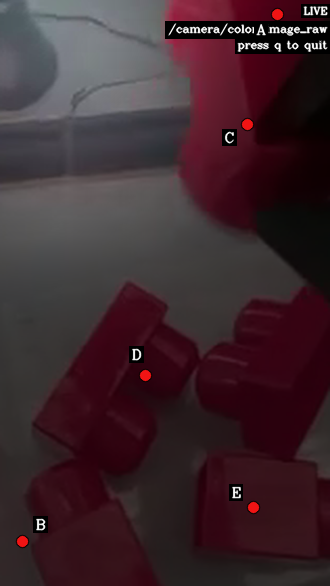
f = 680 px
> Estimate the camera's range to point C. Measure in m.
0.095 metres
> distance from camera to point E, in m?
0.232 metres
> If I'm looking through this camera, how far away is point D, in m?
0.264 metres
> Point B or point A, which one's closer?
point A
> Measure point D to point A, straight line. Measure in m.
0.181 metres
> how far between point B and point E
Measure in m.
0.087 metres
